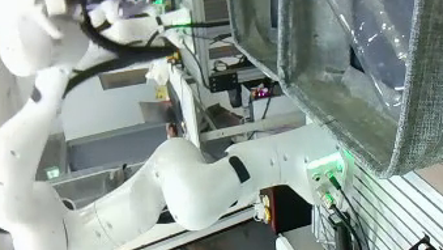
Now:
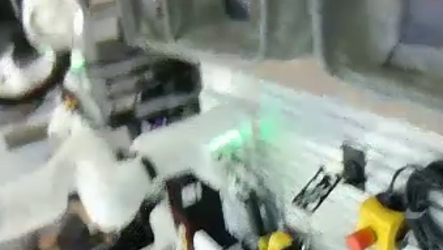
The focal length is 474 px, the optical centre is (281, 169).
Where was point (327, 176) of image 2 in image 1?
[429, 249]
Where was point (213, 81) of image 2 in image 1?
hidden
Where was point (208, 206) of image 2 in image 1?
hidden
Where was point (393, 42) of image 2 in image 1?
out of view
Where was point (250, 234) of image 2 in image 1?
out of view
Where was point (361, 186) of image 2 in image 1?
out of view
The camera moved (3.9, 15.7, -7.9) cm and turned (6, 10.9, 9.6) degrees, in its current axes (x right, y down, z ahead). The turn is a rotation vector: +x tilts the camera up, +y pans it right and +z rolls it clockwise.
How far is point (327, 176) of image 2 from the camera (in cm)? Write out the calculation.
Same point in image 1: (429, 249)
Lens distortion: too large to triangulate
Depth by eye ≈ 79.7 cm
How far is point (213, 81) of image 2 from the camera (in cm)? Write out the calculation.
Same point in image 1: hidden, so can't triangulate
Depth by eye ≈ 113.2 cm
